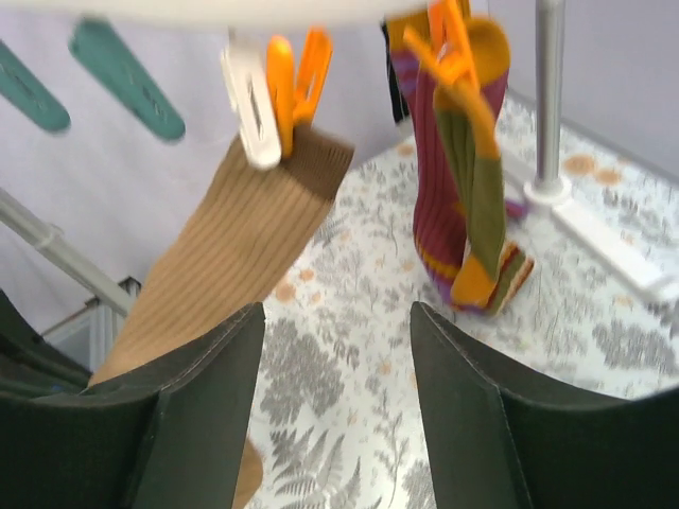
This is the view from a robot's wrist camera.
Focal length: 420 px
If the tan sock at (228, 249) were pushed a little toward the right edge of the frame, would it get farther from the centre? no
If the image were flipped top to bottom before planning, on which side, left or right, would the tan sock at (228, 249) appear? left
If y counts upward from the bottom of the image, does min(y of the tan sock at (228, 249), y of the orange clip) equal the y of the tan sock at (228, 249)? yes
